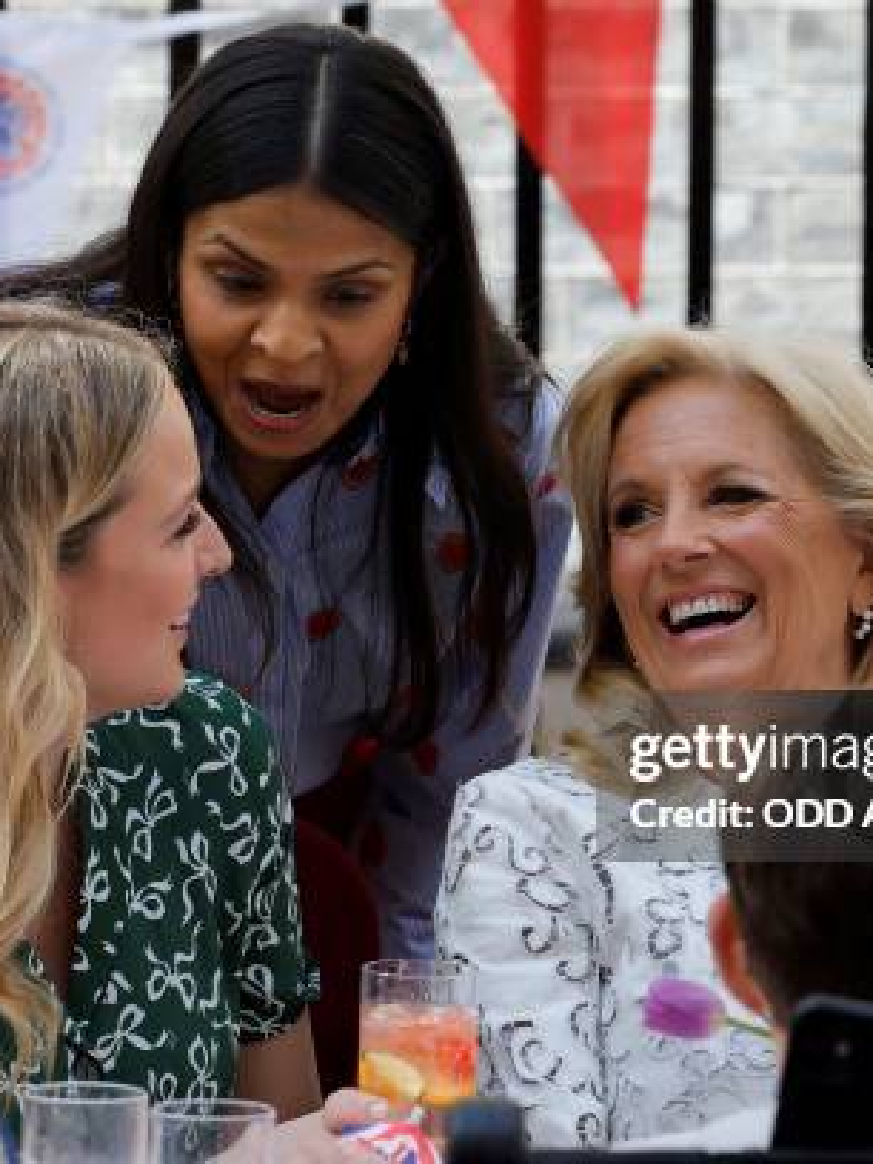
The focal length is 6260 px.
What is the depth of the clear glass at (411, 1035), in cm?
385.4
